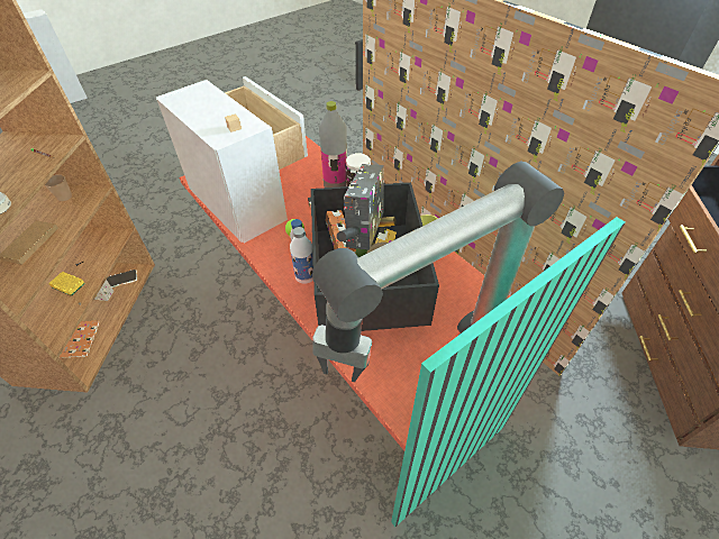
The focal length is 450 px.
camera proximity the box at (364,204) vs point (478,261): the box at (364,204)
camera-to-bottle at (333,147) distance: 1.43m
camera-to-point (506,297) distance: 0.93m
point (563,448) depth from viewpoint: 1.62m
